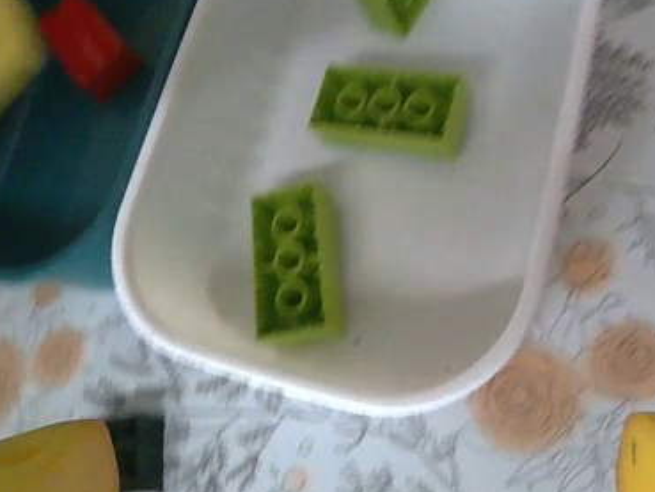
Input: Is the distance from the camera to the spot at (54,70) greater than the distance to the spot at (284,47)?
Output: Yes.
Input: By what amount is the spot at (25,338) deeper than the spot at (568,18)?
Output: 66mm.
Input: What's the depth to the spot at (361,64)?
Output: 327mm.
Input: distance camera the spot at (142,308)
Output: 259mm.
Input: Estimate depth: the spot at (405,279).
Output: 289mm.
